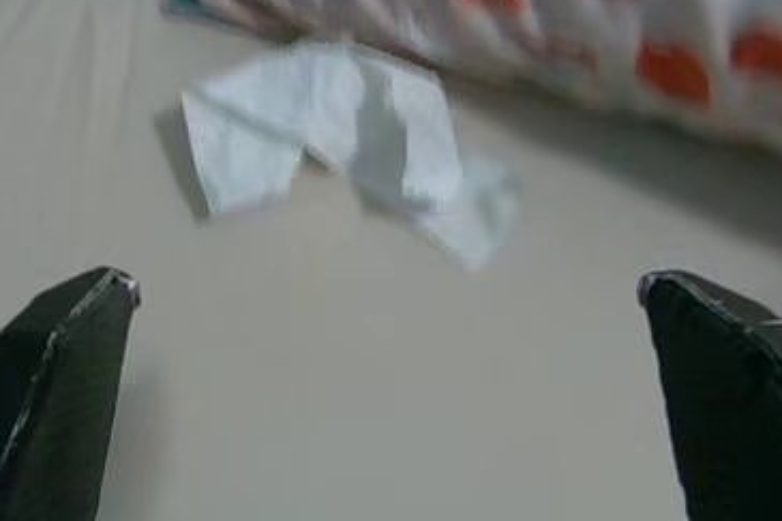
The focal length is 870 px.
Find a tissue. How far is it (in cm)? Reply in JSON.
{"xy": [337, 140], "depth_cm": 35.0}
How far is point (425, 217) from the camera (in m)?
0.341
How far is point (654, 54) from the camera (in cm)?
29.4
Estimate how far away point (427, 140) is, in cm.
34.5
